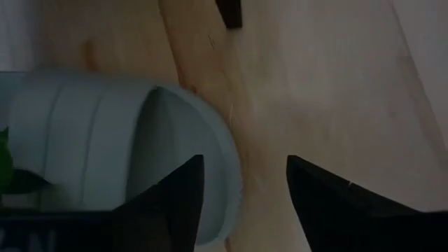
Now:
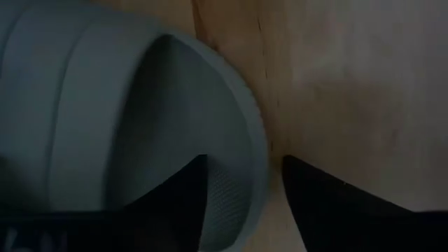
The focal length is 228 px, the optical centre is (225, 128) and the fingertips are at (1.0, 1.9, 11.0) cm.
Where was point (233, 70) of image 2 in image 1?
[210, 105]
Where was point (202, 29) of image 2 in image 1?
[183, 76]
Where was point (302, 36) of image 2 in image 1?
[254, 76]
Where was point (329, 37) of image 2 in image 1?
[272, 75]
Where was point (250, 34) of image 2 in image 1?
[218, 79]
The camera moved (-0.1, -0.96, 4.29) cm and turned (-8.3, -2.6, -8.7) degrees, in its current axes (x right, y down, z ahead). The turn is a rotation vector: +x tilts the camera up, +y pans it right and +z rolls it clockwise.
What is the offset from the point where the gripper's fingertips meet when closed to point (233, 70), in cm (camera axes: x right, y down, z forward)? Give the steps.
In image 1: (210, 105)
Lens distortion: small
With the camera's turn undone = (210, 105) rotated by (8.3, 2.6, 8.7) degrees = (226, 70)
Parallax in x = 226 - 233 = -7 px, too small to triangulate
Depth by eye ~ 10.8 cm
Right of the camera = (x - centre x) * depth / focal length = (233 - 225) * 10.8 / 228 = 0.4 cm
Down from the camera = (y - centre y) * depth / focal length = (70 - 128) * 10.8 / 228 = -2.7 cm
Offset = (right, down, depth) - fingertips = (0.4, -2.7, 10.8) - (1.0, 1.9, 11.0) = (-0.6, -4.6, -0.2) cm
Between the fingers? no
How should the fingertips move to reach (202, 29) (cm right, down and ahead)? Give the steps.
In image 1: (183, 76)
Lens distortion: small, but the shift is too small to rely on once the turn is undone
Depth by eye ~ 11.7 cm
Right of the camera = (x - centre x) * depth / focal length = (202 - 225) * 11.7 / 228 = -1.2 cm
Down from the camera = (y - centre y) * depth / focal length = (29 - 128) * 11.7 / 228 = -5.1 cm
Offset = (right, down, depth) - fingertips = (-1.2, -5.1, 11.7) - (1.0, 1.9, 11.0) = (-2.2, -7.0, 0.7) cm
Between the fingers? no
